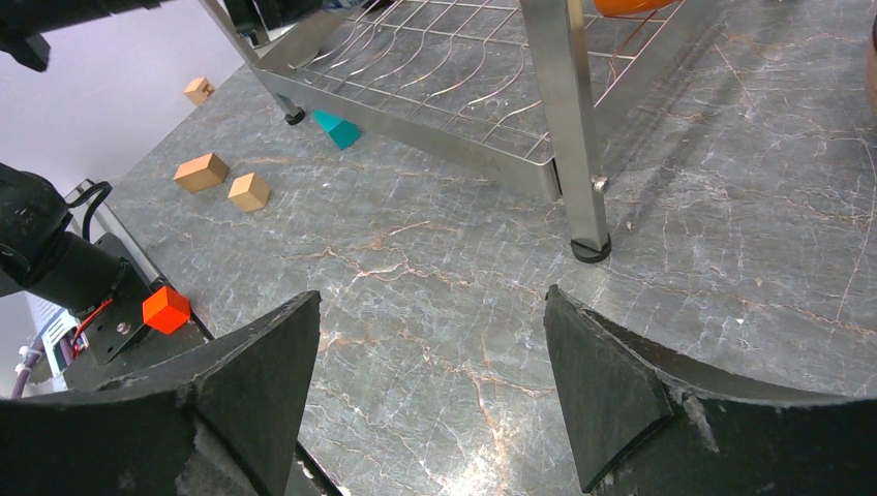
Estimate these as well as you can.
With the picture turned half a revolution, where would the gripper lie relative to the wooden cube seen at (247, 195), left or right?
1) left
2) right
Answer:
1) left
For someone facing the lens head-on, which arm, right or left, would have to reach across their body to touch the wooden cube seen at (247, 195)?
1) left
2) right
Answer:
1) left
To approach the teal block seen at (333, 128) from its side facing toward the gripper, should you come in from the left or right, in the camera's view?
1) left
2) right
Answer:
2) right
